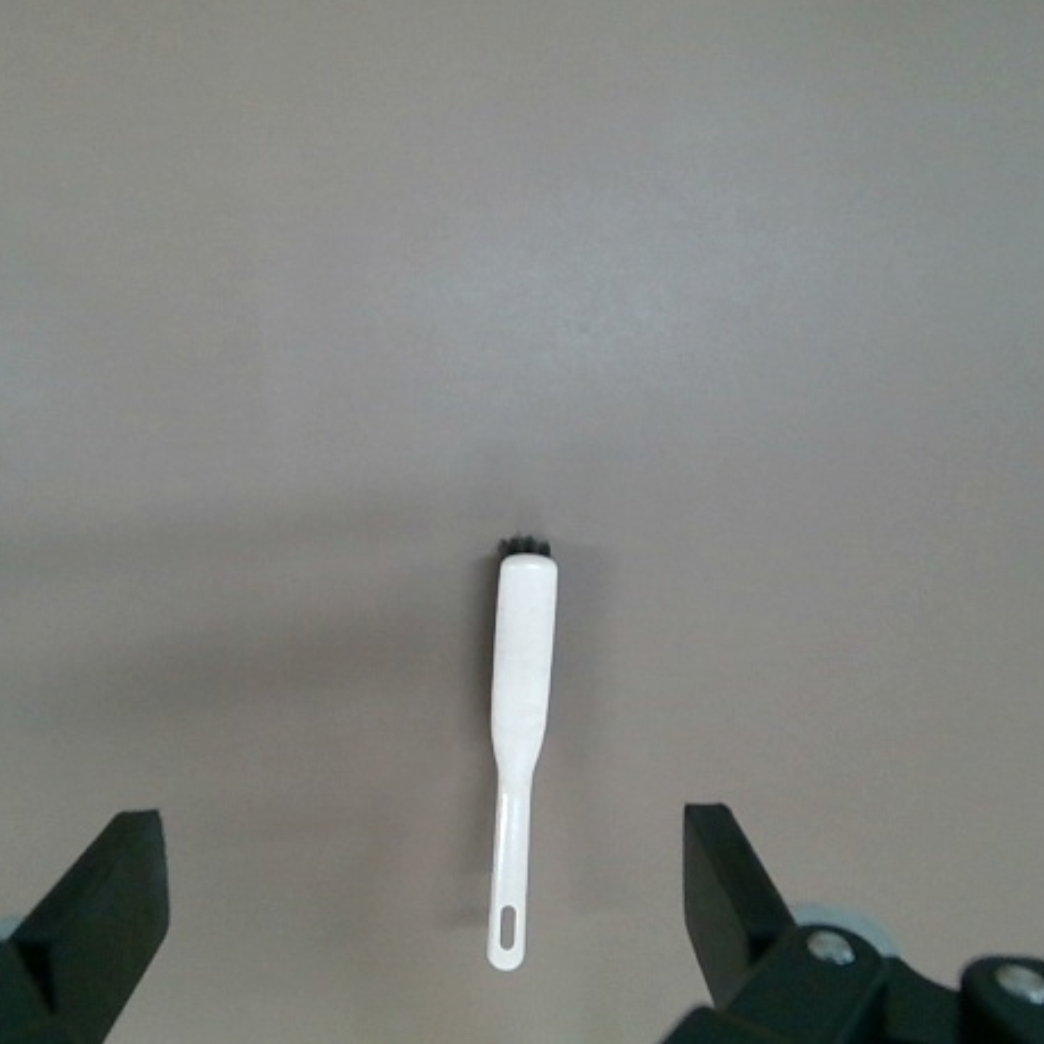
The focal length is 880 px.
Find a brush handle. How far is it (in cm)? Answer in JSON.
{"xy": [510, 840], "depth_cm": 61.6}
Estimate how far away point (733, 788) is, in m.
0.659
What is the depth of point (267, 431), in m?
0.613
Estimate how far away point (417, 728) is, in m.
0.647
